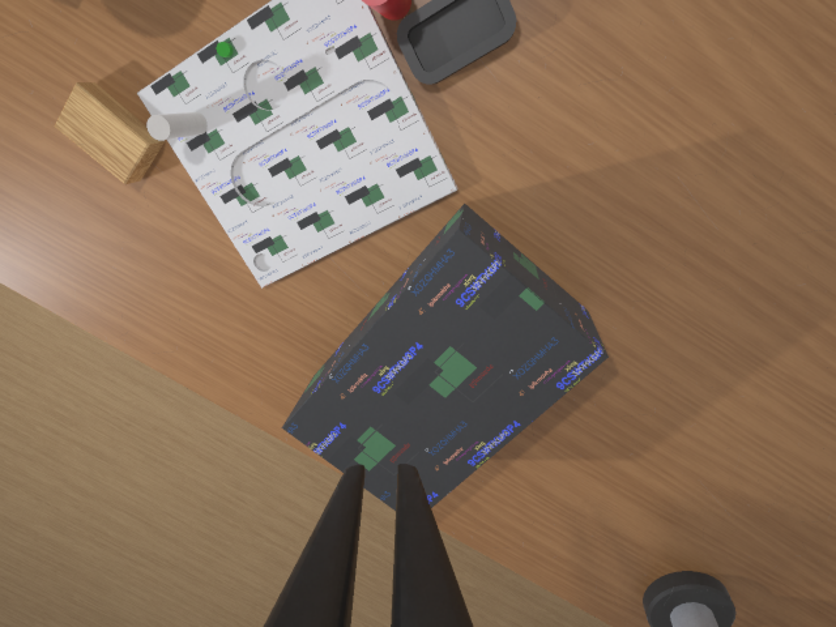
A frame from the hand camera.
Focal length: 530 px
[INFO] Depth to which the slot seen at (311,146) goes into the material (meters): 0.005
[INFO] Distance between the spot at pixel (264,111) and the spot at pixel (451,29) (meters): 0.161
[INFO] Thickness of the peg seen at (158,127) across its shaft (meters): 0.018
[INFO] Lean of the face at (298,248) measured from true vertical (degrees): 90
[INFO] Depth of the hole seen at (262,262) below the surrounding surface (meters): 0.005
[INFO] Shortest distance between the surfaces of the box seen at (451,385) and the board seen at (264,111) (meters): 0.014
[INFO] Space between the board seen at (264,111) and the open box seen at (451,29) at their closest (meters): 0.009
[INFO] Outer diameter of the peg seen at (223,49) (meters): 0.011
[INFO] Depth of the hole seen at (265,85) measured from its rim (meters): 0.005
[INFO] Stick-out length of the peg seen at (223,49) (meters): 0.006
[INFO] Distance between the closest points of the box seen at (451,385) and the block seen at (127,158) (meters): 0.231
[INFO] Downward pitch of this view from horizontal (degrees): 66
